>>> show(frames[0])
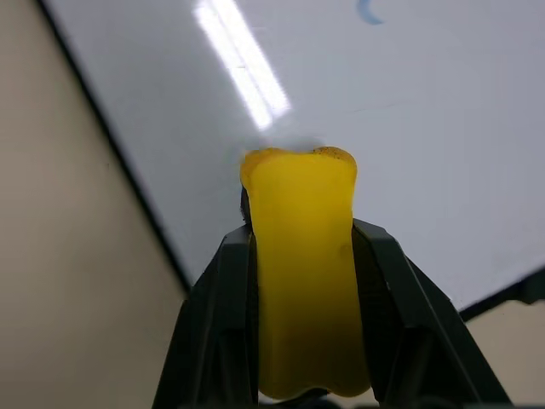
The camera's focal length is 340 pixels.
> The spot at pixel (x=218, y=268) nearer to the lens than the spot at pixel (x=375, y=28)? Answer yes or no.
Yes
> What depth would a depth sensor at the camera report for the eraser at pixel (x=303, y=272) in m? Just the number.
0.084
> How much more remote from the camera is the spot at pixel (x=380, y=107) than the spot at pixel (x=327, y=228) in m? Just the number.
0.039
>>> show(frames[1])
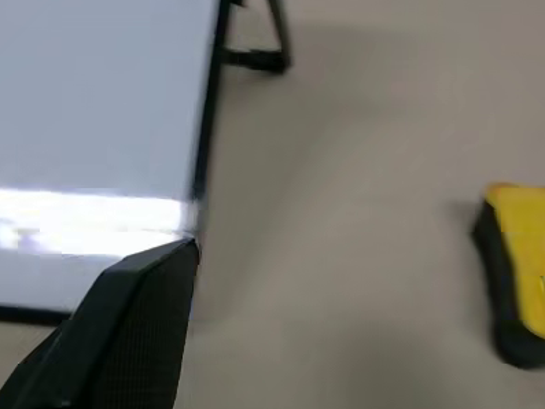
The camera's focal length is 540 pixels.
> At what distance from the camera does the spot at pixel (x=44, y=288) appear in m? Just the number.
0.163
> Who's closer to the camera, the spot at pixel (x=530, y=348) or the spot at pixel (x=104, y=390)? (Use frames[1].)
spot at pixel (x=104, y=390)
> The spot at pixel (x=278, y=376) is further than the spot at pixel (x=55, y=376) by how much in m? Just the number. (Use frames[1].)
0.098
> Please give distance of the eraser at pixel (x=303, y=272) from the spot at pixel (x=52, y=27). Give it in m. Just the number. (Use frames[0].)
0.114
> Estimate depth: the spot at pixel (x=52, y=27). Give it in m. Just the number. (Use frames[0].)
0.111
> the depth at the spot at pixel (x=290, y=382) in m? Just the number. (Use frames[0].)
0.078
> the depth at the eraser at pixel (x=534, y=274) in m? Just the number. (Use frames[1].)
0.176
